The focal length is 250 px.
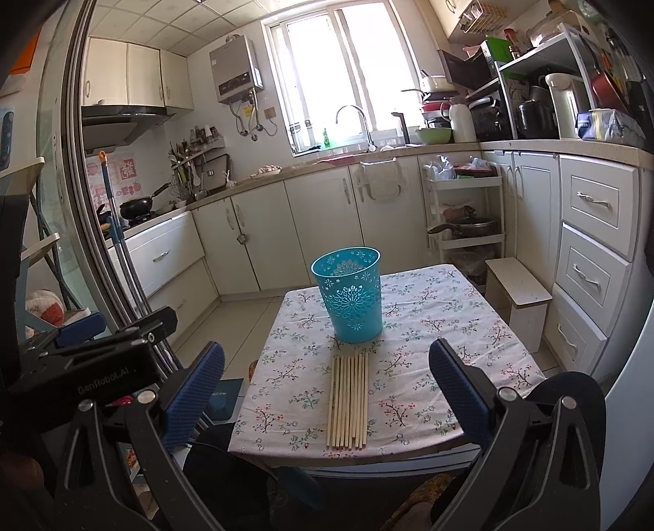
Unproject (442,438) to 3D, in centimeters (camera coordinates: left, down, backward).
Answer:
(-14.7, 21.1, -24.5)

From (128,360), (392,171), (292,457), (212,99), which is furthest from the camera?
(212,99)

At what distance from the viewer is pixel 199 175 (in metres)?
1.773

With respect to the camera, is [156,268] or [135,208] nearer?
[156,268]

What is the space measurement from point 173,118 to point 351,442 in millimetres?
2511

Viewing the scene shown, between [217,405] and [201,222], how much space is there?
1.182 metres

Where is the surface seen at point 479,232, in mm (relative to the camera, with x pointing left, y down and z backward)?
(-697, -190, -993)

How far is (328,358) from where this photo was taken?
0.460 meters

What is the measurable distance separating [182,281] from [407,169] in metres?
1.475

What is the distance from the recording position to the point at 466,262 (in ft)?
3.717

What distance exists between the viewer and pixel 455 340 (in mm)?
409

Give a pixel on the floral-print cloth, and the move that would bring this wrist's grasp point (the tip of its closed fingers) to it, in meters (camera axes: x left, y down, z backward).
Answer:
[429,326], offset (-0.204, 0.070, -0.339)

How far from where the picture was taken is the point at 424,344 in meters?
0.427

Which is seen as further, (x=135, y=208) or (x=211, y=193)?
(x=211, y=193)

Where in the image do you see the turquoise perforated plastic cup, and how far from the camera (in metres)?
[350, 297], 0.430 metres

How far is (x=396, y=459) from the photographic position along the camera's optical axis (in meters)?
0.252

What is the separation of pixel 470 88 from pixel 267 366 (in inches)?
70.71

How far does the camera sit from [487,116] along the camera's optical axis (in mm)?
1041

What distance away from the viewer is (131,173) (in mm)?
1456
